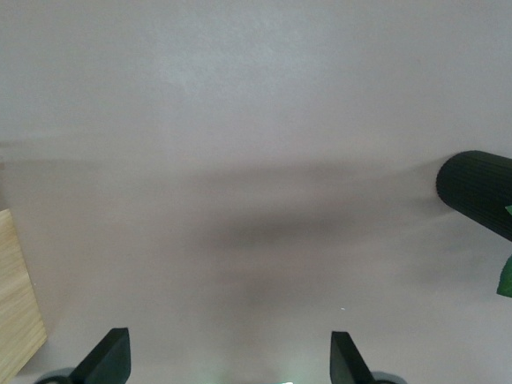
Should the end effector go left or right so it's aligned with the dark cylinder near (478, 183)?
Right
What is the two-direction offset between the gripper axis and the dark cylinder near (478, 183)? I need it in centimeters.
29.7 cm right, 6.6 cm up
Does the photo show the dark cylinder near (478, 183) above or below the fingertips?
Above
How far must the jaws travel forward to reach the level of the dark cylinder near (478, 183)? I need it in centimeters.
Roughly 27.4 cm
